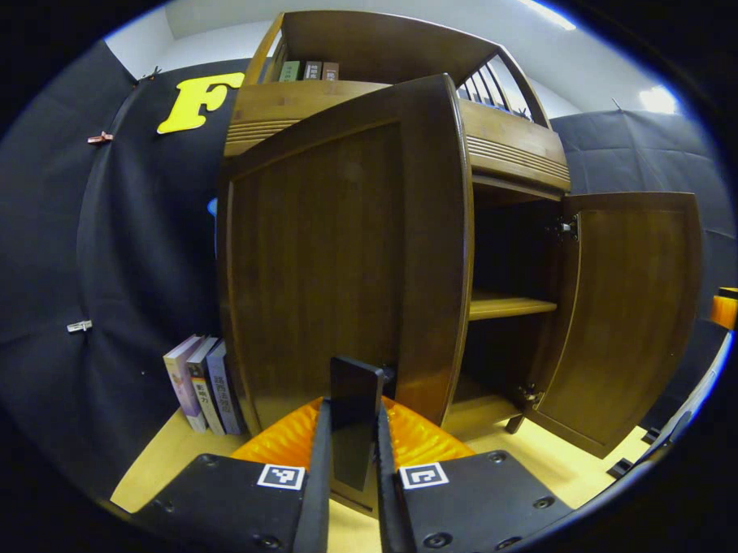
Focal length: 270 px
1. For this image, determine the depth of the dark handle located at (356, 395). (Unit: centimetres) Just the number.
11.6
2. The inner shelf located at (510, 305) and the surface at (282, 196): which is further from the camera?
inner shelf located at (510, 305)
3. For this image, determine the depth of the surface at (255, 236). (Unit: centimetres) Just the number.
24.3
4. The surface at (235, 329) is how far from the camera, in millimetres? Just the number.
301
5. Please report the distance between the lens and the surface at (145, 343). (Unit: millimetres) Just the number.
614
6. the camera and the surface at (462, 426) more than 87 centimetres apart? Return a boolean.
False
